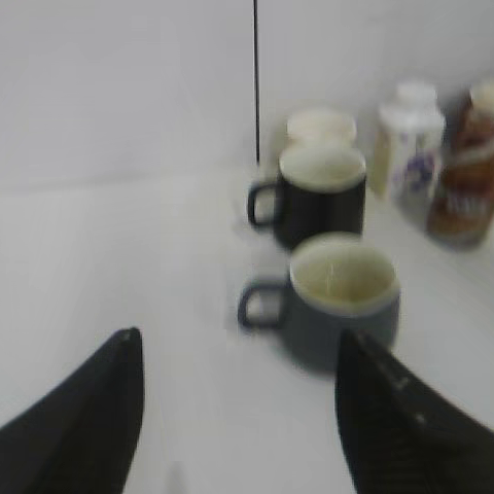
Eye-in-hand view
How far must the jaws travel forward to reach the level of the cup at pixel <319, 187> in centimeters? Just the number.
33.3

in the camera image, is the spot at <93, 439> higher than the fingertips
no

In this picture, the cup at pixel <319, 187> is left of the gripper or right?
right

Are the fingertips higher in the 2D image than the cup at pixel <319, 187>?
no

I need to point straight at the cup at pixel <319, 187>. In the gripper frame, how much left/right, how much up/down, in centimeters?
right: 7.7, down: 5.0

